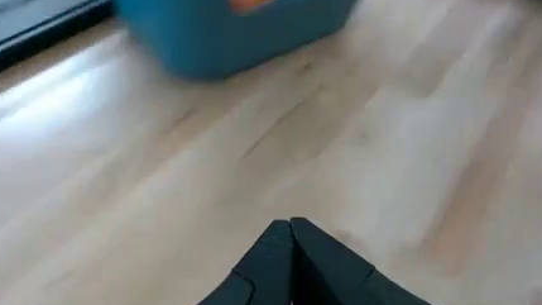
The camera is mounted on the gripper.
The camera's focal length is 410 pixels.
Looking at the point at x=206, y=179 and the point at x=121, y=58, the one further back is the point at x=121, y=58.
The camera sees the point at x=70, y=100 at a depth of 35.7 cm.
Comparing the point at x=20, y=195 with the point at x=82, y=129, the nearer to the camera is the point at x=20, y=195.
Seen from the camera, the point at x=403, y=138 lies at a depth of 36.6 cm.
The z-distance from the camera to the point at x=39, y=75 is 37.4 cm.
